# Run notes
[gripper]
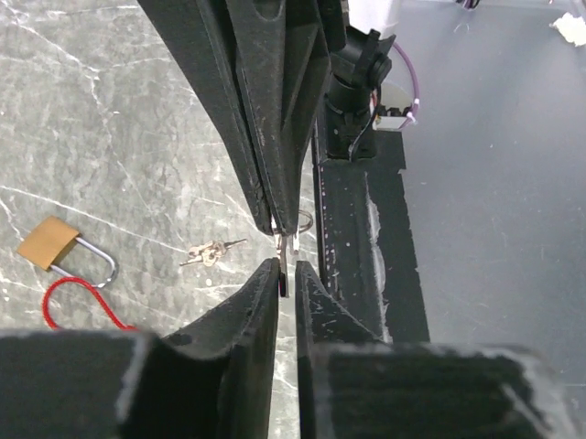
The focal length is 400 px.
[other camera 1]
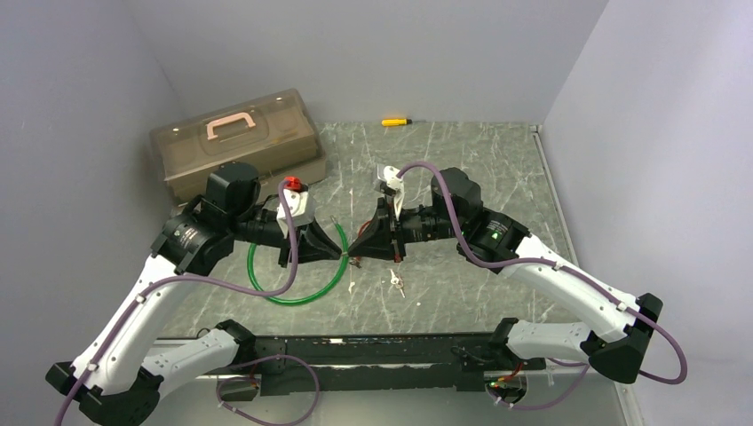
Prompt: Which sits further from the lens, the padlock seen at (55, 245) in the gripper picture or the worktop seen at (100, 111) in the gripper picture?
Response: Checking the worktop seen at (100, 111) in the gripper picture against the padlock seen at (55, 245) in the gripper picture, the farther from the camera turns out to be the worktop.

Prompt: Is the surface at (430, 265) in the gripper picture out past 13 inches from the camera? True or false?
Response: True.

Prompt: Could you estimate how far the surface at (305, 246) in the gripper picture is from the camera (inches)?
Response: The surface at (305, 246) in the gripper picture sits 19.9 inches from the camera.

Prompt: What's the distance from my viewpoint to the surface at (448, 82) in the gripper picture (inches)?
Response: The z-distance from the camera to the surface at (448, 82) in the gripper picture is 25.0 inches.

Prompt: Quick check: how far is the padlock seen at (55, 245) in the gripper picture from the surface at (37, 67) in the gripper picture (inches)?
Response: The segment joining the padlock seen at (55, 245) in the gripper picture and the surface at (37, 67) in the gripper picture has a length of 12.1 inches.

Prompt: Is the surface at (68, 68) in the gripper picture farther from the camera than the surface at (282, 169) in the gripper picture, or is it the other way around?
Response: Ranking the surface at (68, 68) in the gripper picture and the surface at (282, 169) in the gripper picture by depth, the farther comes out as the surface at (68, 68) in the gripper picture.

